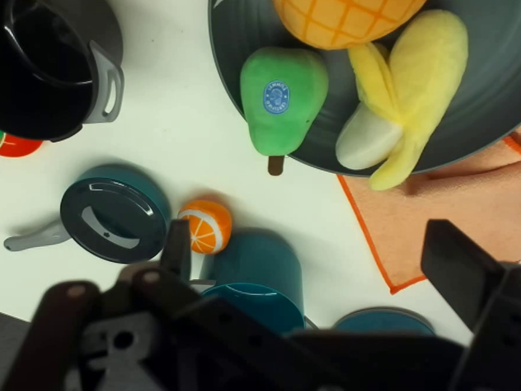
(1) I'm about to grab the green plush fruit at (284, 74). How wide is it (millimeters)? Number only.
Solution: 59
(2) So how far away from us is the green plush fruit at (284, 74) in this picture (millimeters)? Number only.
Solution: 296
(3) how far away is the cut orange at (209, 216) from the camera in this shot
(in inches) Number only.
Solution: 16.2
